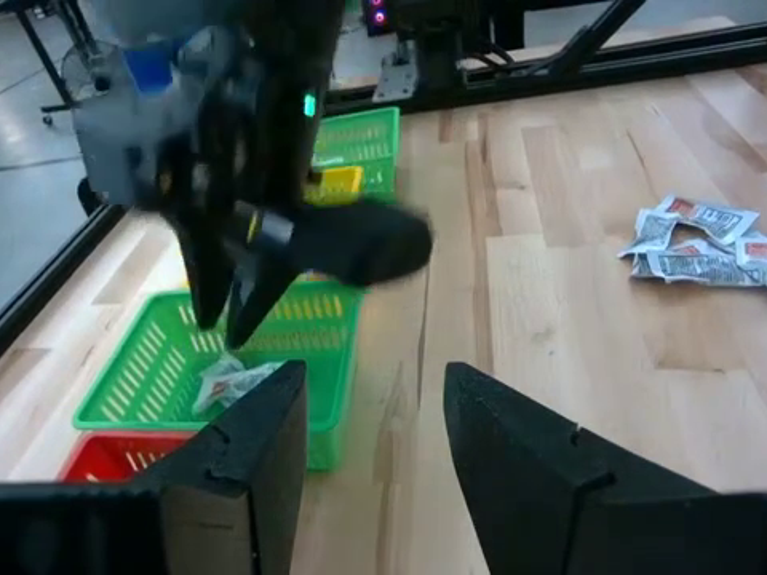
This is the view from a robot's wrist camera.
The thin white packet near <726, 222> sits 14.4in from the camera.
The arm's lateral step to align the jaws with the thin white packet near <726, 222> is 10.6in to the right.
